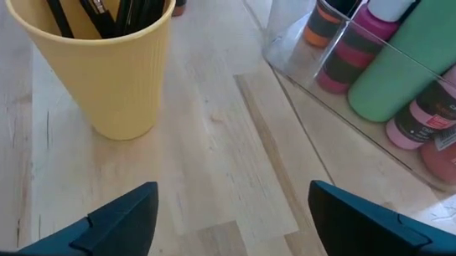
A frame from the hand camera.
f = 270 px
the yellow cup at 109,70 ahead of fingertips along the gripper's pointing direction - 50 mm.
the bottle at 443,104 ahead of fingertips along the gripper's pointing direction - 108 mm.
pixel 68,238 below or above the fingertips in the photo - Below.
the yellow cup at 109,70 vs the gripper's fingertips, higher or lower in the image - Higher.
